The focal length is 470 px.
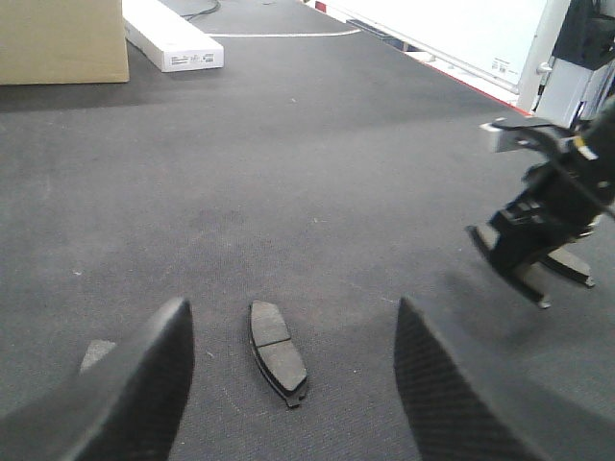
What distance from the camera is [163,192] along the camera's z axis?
62.6 cm

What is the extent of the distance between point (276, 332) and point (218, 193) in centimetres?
26.0

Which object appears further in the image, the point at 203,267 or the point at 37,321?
the point at 203,267

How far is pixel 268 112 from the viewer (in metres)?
0.889

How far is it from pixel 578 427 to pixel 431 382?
3.2 cm

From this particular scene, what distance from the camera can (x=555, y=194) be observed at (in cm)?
45.9

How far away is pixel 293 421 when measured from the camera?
37.5cm

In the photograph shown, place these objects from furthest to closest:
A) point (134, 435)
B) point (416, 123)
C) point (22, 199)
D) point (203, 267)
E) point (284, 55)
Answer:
point (284, 55), point (416, 123), point (22, 199), point (203, 267), point (134, 435)

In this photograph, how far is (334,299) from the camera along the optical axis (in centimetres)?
49.0

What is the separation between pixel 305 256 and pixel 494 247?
0.687 feet

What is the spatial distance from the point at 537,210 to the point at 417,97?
0.617 meters

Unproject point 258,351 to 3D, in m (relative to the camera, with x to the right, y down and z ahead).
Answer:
(-0.034, 0.122, 0.413)

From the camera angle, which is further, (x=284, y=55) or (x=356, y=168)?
(x=284, y=55)

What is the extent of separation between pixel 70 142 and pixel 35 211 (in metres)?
0.186

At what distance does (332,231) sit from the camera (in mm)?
588

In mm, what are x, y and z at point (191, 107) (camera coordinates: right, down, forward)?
(-193, -190, 875)

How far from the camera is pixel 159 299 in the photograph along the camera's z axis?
46.6cm

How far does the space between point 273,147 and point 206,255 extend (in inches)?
11.55

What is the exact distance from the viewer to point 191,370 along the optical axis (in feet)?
0.399

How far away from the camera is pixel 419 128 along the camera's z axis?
2.947 ft

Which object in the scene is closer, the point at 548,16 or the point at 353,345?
the point at 353,345

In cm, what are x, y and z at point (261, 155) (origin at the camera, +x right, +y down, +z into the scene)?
(-5.5, -8.6, 74.2)

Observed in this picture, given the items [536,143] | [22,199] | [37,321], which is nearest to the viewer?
[37,321]
